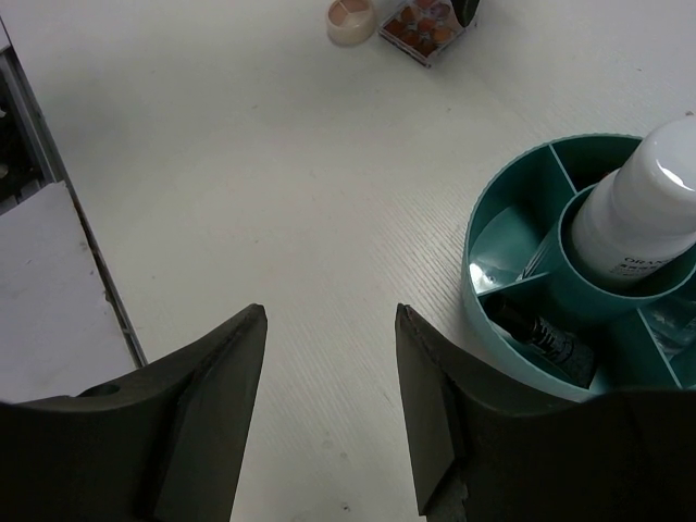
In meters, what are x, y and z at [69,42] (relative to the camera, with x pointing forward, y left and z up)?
(0.510, 0.338, 0.272)

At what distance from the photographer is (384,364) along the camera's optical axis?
322 mm

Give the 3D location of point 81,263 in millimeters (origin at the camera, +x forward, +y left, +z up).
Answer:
(404, 256, 4)

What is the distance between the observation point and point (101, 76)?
48.1 cm

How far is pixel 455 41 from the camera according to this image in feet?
1.305

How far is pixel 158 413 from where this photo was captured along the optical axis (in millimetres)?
66

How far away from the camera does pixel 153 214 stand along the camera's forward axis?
1.336 feet

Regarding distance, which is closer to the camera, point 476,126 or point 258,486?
point 258,486

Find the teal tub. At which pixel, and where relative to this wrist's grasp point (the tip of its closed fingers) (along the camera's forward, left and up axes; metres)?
(475,308), offset (0.091, -0.078, -0.006)

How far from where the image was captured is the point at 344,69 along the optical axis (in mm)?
414

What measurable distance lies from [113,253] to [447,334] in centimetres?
31.5

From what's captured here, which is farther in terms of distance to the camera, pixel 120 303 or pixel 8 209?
pixel 8 209

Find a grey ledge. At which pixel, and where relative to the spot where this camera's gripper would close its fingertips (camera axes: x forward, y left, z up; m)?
[49, 315], offset (0.243, 0.272, -0.029)

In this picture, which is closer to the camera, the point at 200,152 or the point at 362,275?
the point at 362,275

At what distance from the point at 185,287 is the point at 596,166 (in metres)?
0.329

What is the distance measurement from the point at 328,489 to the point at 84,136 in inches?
17.13

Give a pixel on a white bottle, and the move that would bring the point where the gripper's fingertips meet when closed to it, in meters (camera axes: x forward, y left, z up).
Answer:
(644, 201), offset (0.003, -0.113, 0.040)

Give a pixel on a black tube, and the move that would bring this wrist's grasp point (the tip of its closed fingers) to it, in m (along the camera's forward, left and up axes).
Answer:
(538, 332), offset (0.082, -0.110, -0.019)

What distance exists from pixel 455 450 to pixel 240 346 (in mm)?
65

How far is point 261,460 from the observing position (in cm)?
31.9

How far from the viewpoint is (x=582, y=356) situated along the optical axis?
0.247 meters
